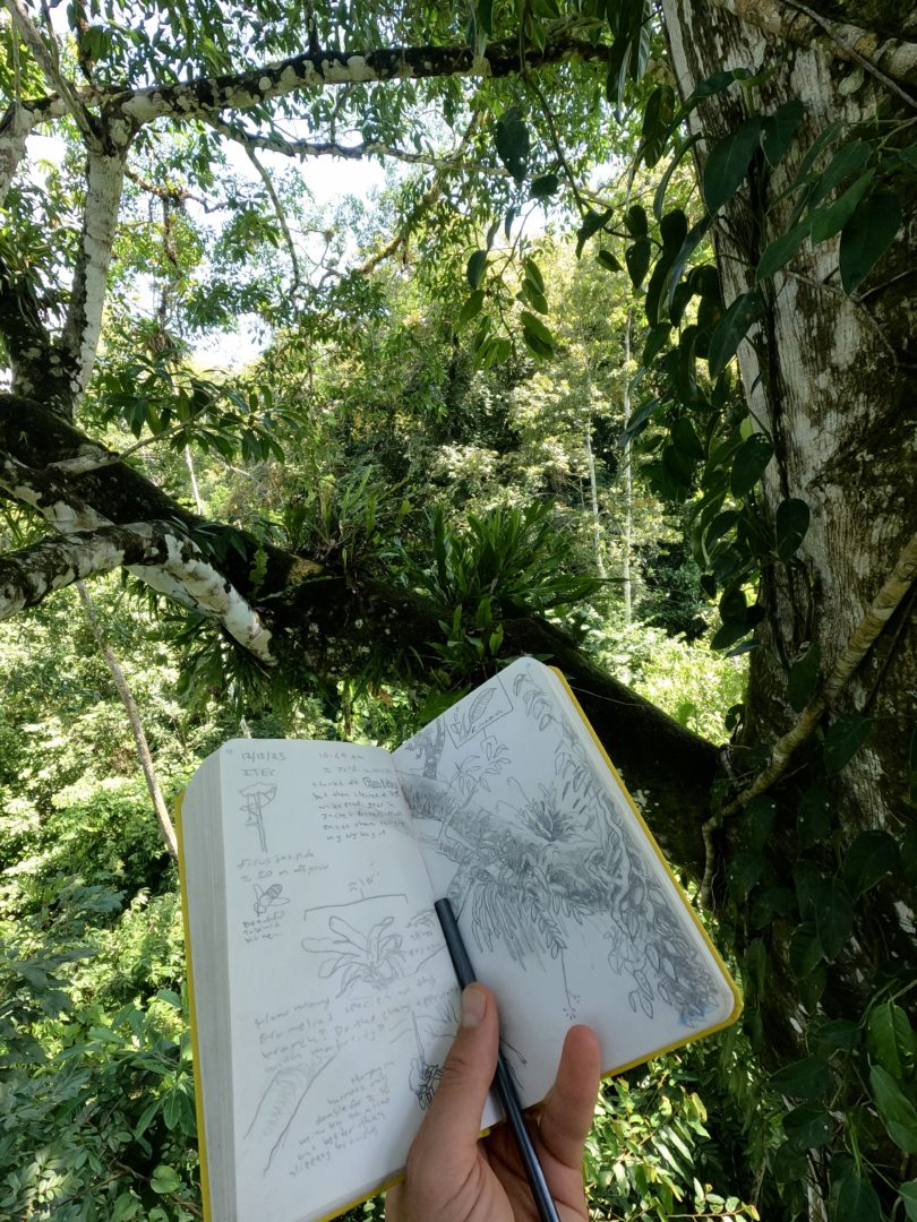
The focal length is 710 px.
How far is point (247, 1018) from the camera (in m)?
1.20
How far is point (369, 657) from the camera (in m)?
2.71
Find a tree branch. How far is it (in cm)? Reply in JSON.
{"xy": [324, 74], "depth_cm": 312.6}
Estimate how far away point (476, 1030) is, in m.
1.32
